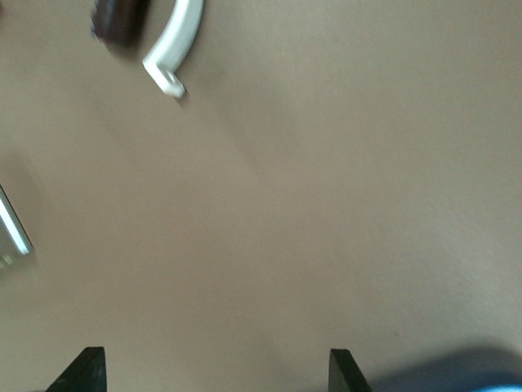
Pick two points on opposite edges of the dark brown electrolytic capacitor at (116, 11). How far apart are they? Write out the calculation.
Actual span ≈ 3.0 cm
Edges: (95, 7), (138, 16)
Apparent span = √((138 − 95)² + (16 − 7)²) = 44 px
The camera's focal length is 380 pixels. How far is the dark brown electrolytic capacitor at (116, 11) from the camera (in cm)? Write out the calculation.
Depth = focal length × actual span / apparent span = 380 × 3.0 / 44 = 25.9 cm
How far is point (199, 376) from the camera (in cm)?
35.7
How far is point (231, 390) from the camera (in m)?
0.353
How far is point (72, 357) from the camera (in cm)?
38.8
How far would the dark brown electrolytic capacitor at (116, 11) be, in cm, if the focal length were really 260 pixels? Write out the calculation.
Depth = focal length × actual span / apparent span = 260 × 3.0 / 44 = 17.7 cm
